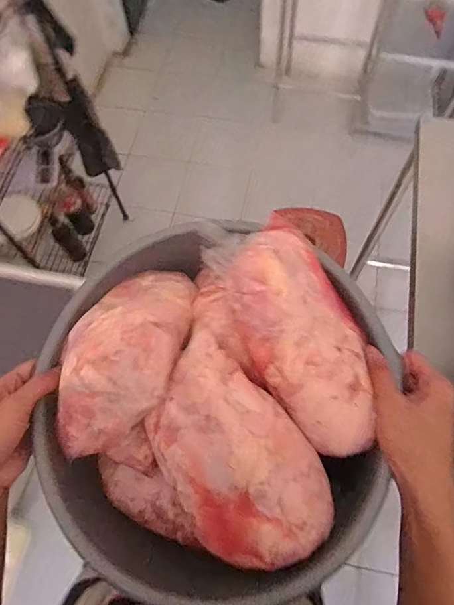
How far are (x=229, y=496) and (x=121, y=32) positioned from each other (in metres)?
2.549

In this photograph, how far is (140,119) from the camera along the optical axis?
2142 mm

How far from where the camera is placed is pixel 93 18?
6.715 feet

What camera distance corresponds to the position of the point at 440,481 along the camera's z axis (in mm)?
356

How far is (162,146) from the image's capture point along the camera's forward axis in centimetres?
205.4

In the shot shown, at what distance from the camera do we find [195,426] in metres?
0.366

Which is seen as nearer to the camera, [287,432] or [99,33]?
[287,432]

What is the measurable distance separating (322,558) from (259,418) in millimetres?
133

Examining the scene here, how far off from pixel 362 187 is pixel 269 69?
79.3cm

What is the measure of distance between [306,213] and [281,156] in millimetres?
770

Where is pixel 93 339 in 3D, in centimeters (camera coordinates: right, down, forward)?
(-12.4, 3.5, 39.5)

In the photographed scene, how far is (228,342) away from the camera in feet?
1.367

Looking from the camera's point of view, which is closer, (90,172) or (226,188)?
(90,172)

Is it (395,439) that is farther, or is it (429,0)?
(429,0)

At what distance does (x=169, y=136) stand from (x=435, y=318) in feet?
5.250

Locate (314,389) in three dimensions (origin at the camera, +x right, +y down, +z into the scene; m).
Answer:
(0.077, 0.077, 0.376)

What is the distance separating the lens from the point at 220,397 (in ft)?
1.141

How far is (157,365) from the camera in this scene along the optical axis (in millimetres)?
383

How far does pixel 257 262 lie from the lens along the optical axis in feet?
1.187

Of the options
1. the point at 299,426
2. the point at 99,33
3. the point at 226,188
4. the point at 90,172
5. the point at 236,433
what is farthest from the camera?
the point at 99,33

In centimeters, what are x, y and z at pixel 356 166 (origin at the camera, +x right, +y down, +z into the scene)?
(59.0, -62.3, 193.9)

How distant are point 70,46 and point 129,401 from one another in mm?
1207

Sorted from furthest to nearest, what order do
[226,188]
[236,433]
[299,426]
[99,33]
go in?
[99,33], [226,188], [299,426], [236,433]
